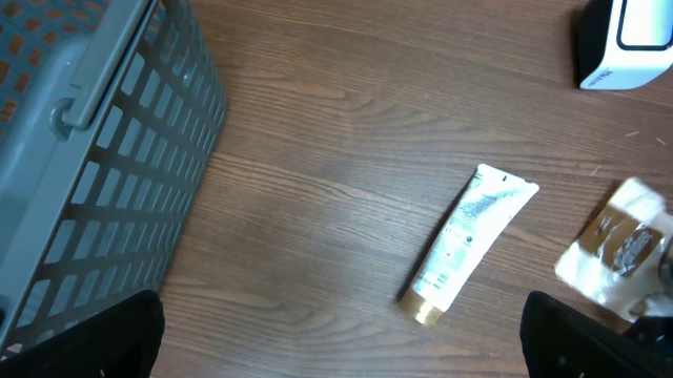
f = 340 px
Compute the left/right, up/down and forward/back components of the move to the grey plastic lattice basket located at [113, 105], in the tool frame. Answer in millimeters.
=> 136 millimeters left, 28 millimeters up, 135 millimeters forward.
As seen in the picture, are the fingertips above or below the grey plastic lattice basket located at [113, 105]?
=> Below.
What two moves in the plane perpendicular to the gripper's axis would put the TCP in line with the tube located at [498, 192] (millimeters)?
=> 194 millimeters right, 112 millimeters down.
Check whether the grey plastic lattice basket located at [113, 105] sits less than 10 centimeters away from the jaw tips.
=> No.
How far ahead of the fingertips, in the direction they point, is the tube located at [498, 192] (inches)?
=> 11.7 inches.
